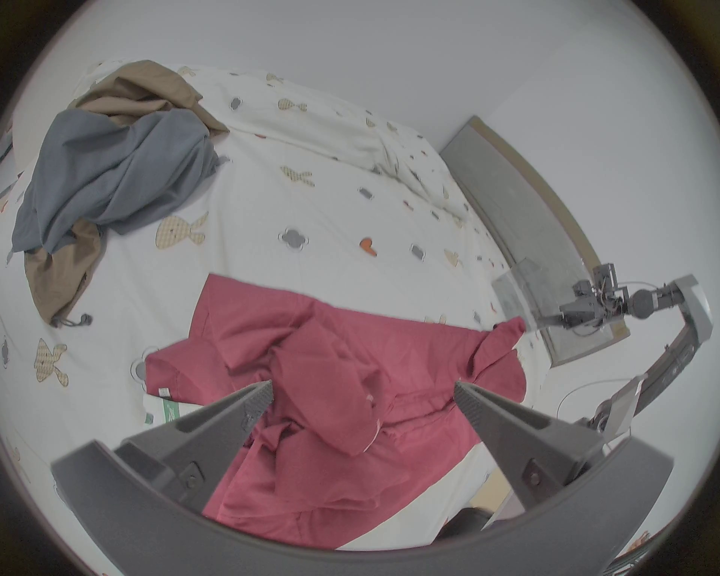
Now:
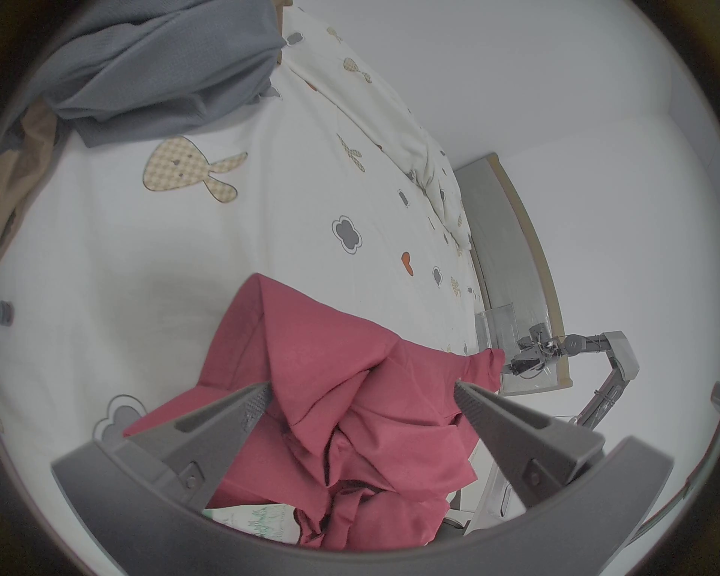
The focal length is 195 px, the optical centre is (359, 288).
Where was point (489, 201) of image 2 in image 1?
[486, 165]
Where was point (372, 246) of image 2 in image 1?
[320, 242]
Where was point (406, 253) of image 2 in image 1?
[367, 239]
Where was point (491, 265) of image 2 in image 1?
[507, 228]
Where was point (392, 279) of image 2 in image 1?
[346, 263]
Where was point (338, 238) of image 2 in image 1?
[284, 243]
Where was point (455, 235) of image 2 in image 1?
[449, 208]
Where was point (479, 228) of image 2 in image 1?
[485, 195]
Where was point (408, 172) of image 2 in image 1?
[373, 168]
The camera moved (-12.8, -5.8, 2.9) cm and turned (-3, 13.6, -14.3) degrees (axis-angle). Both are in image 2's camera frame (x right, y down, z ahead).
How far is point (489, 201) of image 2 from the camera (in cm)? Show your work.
Same point in image 1: (486, 165)
Lens distortion: too large to triangulate
Depth ≈ 101.4 cm
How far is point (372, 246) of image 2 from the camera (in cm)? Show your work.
Same point in image 1: (320, 242)
Lens distortion: small
Corrected for the turn = (320, 242) rotated by (3, -13.6, 14.3) degrees = (284, 212)
Disparity in x = 284 - 372 = -88 px
Pixels from centre = 284 - 359 = -75 px
Depth = (focal length · move right - pixels from centre · move ahead) / disparity = (195 · (-12.8) - (-75) · 2.9) / (-88) = (-2496 - (-217.5)) / (-88) = -2278.5 / (-88) = 25.9 cm
